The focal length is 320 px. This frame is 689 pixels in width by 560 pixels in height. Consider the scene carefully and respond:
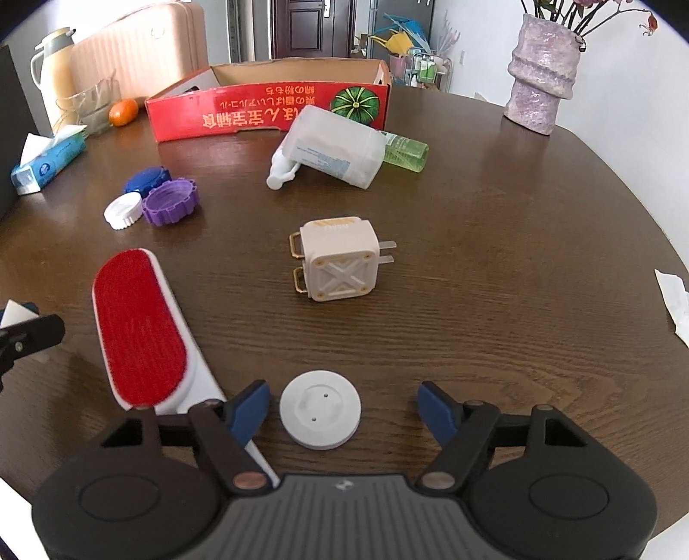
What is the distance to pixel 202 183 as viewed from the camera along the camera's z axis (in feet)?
0.94

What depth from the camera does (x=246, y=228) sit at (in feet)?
0.80

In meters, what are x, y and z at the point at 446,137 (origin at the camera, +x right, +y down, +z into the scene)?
(0.139, -0.241, 0.382)

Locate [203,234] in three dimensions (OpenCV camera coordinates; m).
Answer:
(-0.116, -0.062, 0.238)

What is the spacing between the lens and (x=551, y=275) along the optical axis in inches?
9.08

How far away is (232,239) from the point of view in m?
0.24

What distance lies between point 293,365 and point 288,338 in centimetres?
1.7

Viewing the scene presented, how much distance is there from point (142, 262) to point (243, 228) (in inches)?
3.49

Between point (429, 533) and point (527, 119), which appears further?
point (527, 119)

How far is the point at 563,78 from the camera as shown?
0.35 meters

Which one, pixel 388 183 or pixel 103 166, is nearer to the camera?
pixel 388 183

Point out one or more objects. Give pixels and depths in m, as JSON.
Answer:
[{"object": "flat white disc", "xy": [321, 409], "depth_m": 0.152}, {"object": "white pump bottle", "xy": [332, 149], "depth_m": 0.246}, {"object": "red-faced lint brush", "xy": [142, 328], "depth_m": 0.151}, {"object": "cream plug adapter", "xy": [338, 263], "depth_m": 0.179}]

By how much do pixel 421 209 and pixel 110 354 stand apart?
0.26 metres

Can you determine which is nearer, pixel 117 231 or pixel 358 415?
pixel 358 415

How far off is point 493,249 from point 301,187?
0.589 feet

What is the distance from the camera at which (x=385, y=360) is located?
18.1 centimetres

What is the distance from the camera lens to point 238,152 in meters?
0.33

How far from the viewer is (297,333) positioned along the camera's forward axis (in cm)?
18.9
